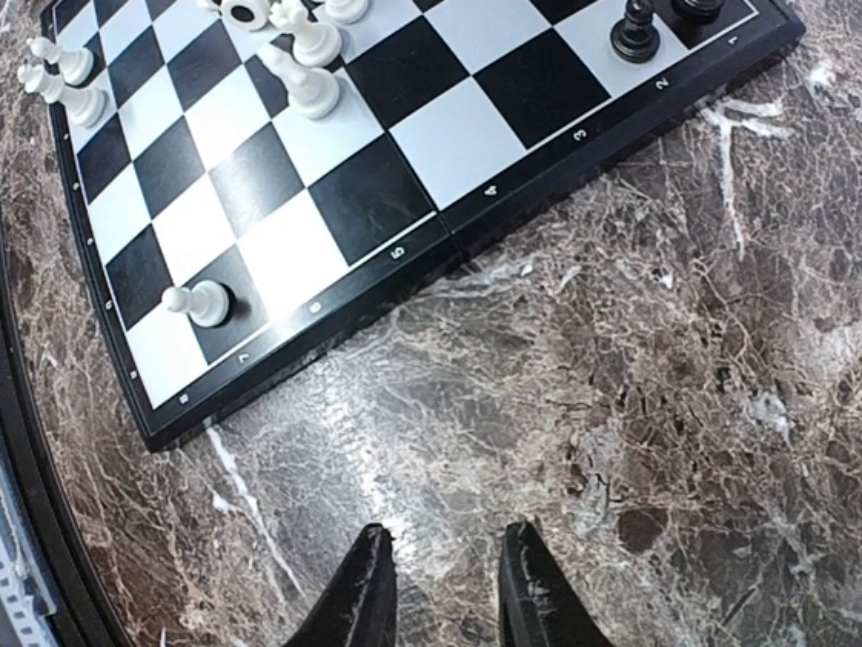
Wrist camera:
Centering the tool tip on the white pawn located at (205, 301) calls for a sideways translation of 8cm to the left.
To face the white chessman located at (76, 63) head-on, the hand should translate 18cm to the left and 10cm up.
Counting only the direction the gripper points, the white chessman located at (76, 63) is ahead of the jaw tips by 16cm.
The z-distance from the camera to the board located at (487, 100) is 16cm.
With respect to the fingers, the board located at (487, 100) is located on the right.
